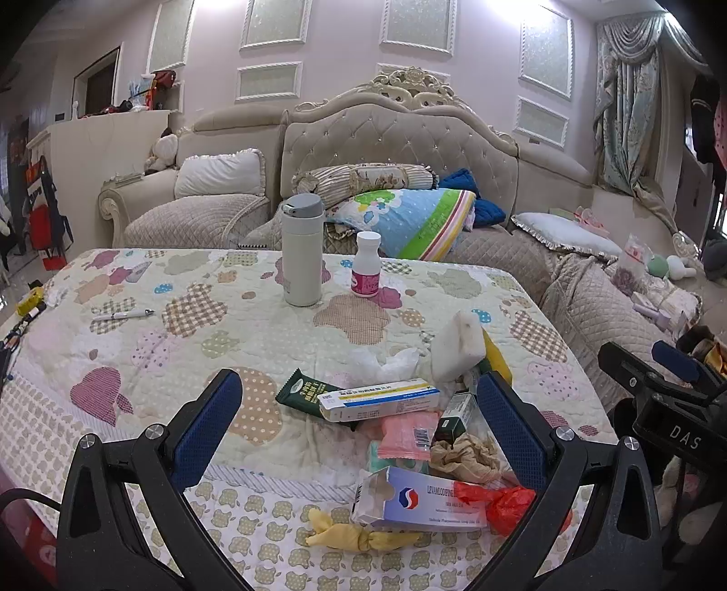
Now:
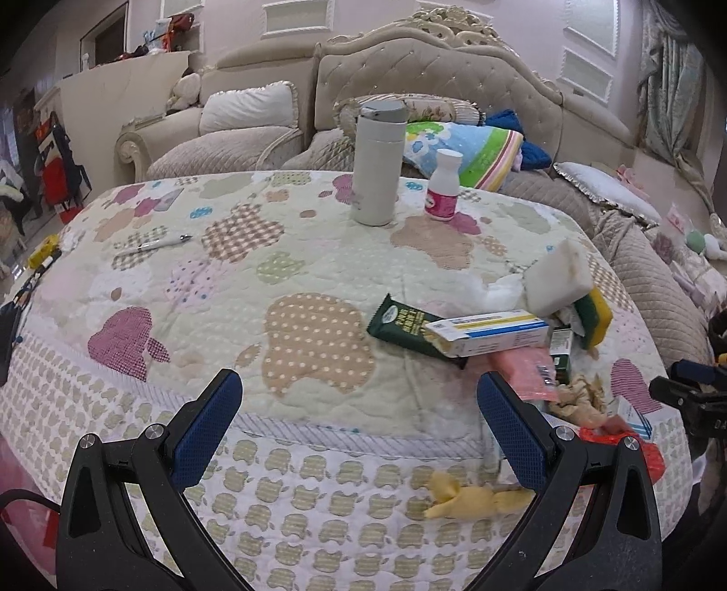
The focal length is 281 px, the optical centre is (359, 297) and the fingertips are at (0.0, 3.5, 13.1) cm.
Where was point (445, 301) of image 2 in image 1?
[349, 374]
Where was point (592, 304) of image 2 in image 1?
[490, 367]
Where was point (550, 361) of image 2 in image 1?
[435, 424]
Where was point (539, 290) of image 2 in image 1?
[440, 359]
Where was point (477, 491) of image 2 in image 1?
[347, 527]
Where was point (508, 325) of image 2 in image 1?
[394, 395]
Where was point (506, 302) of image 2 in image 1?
[401, 373]
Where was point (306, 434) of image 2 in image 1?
[224, 473]
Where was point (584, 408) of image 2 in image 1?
[468, 464]
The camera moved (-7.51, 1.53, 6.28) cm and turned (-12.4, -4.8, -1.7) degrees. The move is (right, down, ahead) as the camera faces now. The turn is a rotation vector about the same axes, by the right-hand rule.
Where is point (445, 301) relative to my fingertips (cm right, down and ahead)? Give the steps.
Match in image 1: (349, 374)
Lens distortion: small
Without the rotation = (349, 374) rotated by (12.4, 4.8, 1.7) degrees = (371, 311)
Parallax in x = 371 - 445 = -74 px
Pixels from centre = 371 - 359 = 12 px
Depth = (focal length * move right - pixels from centre * move ahead) / parallax = (281 * (-7.51) - 12 * 6.28) / (-74) = (-2110.31 - 75.36) / (-74) = -2185.67 / (-74) = 29.5 cm
Right of the camera: about 9.3 cm
Down from the camera: about 0.5 cm
From the fingertips = (right, down, depth) - fingertips = (9.3, 0.5, 29.5) - (0.0, 3.5, 13.1) = (9.3, -3.0, 16.4) cm
Is that point where the fingertips would close? no
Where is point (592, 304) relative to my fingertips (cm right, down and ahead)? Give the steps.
Match in image 1: (490, 367)
Lens distortion: too large to triangulate
Estimated depth: about 21.8 cm
Right of the camera: about 24.3 cm
Down from the camera: about 0.7 cm
From the fingertips = (right, down, depth) - fingertips = (24.3, 0.7, 21.8) - (0.0, 3.5, 13.1) = (24.3, -2.8, 8.7) cm
Is that point where the fingertips would close? no
